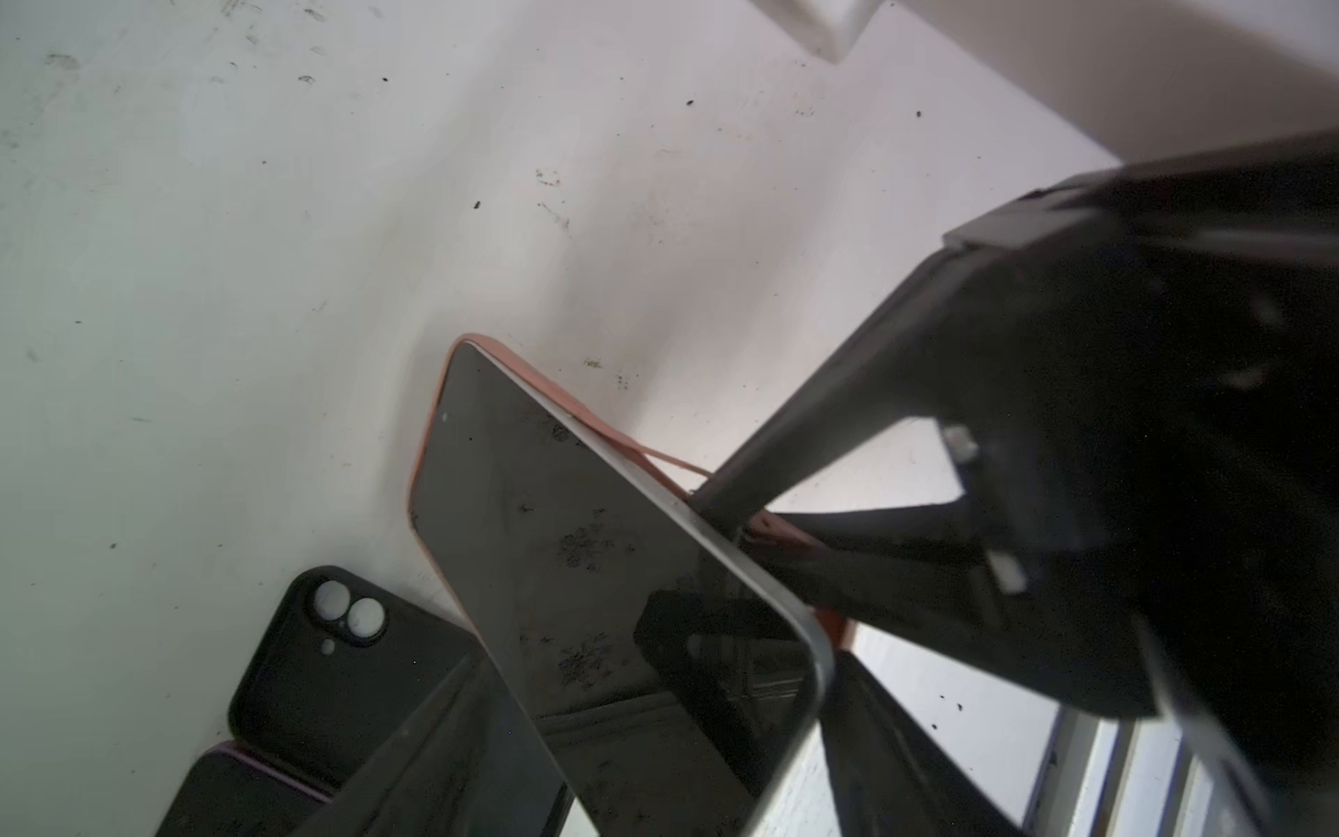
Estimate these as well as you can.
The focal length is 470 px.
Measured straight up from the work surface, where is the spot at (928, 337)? 17.4 cm
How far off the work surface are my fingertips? 13.4 cm
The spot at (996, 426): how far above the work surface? 17.3 cm
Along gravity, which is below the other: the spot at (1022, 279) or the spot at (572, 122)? The spot at (572, 122)
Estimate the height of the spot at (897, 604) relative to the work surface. 14.6 cm
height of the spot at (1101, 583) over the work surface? 17.1 cm
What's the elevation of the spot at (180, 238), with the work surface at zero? 0.0 cm
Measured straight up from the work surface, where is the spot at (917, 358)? 17.2 cm
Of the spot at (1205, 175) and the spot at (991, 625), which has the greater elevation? The spot at (1205, 175)
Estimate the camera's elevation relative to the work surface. 23.5 cm
